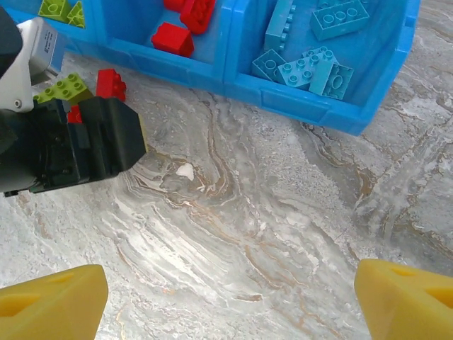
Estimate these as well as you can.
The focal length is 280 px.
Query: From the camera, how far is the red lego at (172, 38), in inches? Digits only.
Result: 13.2
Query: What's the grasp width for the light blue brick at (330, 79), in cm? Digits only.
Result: 3.8
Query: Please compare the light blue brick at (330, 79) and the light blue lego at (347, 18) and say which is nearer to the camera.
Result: light blue brick
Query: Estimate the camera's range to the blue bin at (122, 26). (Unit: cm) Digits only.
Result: 32.2
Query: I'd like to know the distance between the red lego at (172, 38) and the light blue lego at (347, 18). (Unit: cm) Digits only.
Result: 22.3
